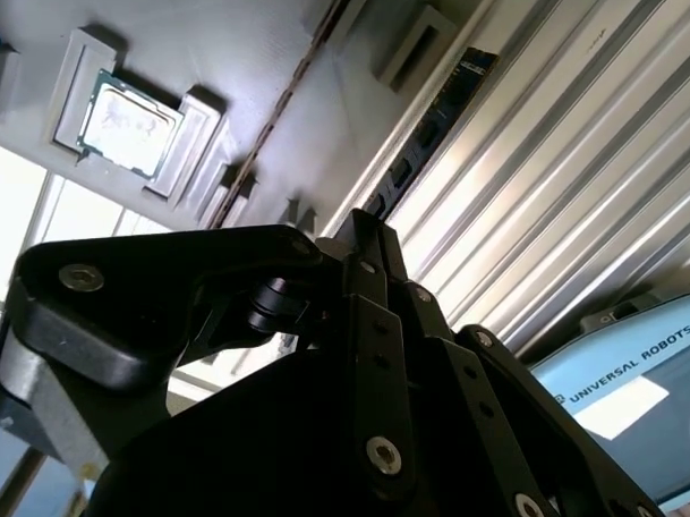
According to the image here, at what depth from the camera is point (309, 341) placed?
0.101 meters

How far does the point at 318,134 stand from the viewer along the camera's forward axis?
21.7 centimetres

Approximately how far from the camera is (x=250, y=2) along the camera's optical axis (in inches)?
7.35

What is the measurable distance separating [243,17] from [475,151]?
12.8 centimetres

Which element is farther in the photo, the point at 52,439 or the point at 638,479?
the point at 638,479

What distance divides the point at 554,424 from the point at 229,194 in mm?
169

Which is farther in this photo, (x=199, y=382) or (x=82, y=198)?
(x=199, y=382)

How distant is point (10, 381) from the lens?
0.240 feet

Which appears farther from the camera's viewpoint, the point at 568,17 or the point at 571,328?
the point at 571,328

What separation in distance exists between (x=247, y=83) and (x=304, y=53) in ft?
0.095

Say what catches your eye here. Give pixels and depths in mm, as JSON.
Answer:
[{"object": "ram", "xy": [440, 110], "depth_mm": 148}, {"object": "grey parts holder", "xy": [271, 52], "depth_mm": 197}]

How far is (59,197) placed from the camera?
9.15 inches

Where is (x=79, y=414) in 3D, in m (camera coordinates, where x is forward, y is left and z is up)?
(0.064, 0.038, -0.022)

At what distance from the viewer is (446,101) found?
14.6cm

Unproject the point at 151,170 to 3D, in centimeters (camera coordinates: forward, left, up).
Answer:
(21.0, 9.1, 4.1)

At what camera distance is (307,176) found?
0.747 ft

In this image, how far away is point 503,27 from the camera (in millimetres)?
202

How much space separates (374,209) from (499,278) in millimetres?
144
